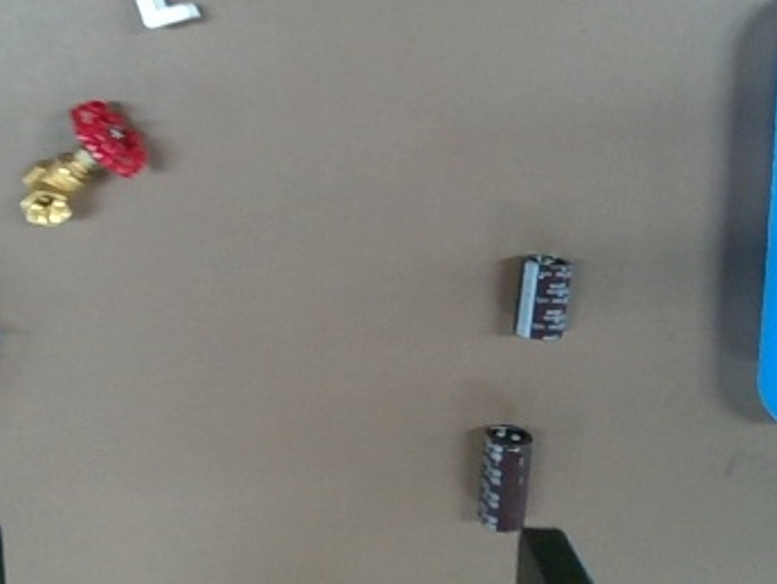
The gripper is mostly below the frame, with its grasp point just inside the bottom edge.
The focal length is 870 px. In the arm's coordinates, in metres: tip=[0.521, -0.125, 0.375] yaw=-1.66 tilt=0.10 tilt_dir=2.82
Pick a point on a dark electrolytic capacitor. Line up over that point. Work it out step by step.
Dark electrolytic capacitor: at (504, 443)
Going straight down, the gripper lands at: (312, 232)
Gap right in the picture ≈ 0.117 m
Gap up in the picture ≈ -0.131 m
Picture right, in the arm's axes = (cos(yaw), sin(yaw)) = (cos(-1.66), sin(-1.66)) = (-0.089, -0.996)
Picture up, in the arm's axes = (-sin(yaw), cos(yaw)) = (0.996, -0.089)
Move = gap right × picture right + gap up × picture up = 0.117 × (-0.089, -0.996) + (-0.131) × (0.996, -0.089) = (-0.141, -0.105) m
New position = tip + move = (0.521, -0.125) + (-0.141, -0.105) = (0.380, -0.230) m
Distance to move = √((-0.141)² + (-0.105)²) = 0.176 m
Lined up before moving (within 0.02 m)? 0.176 ≥ 0.02, so no
